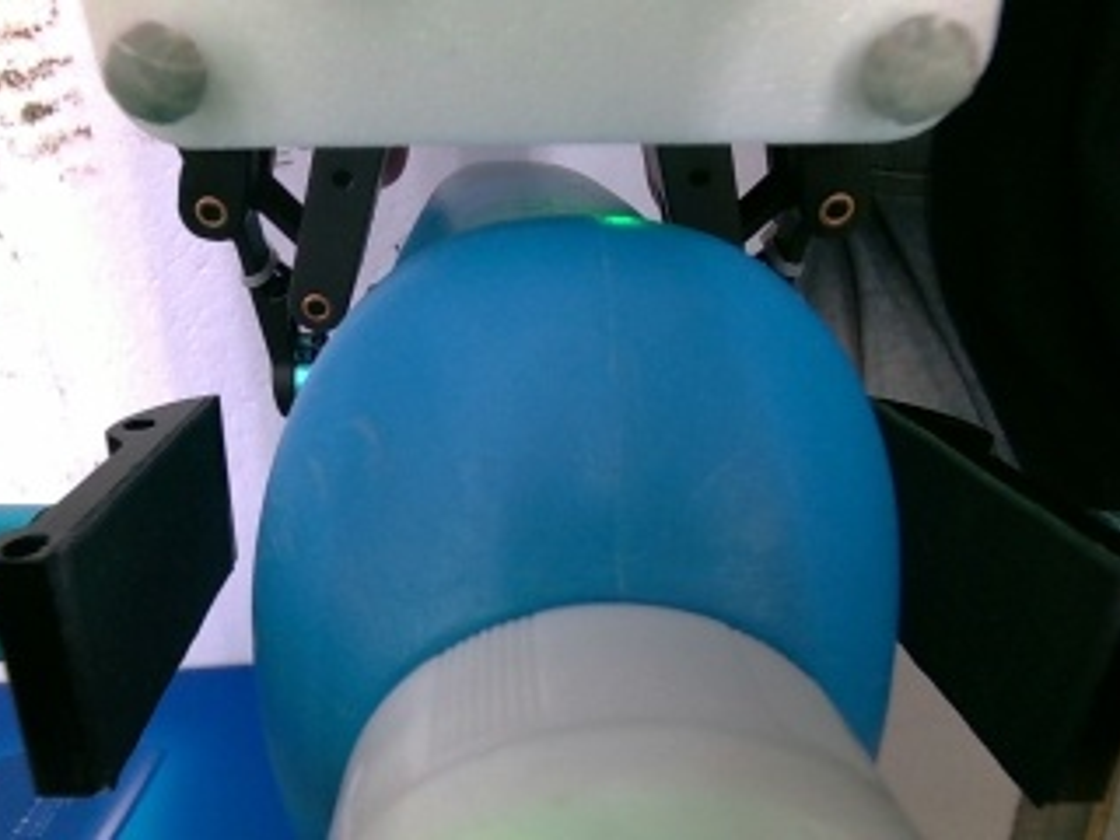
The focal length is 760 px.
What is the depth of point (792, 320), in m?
0.068
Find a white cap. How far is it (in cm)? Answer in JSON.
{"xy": [607, 722], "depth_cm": 4.7}
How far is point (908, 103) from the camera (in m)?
0.067
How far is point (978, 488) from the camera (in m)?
0.081
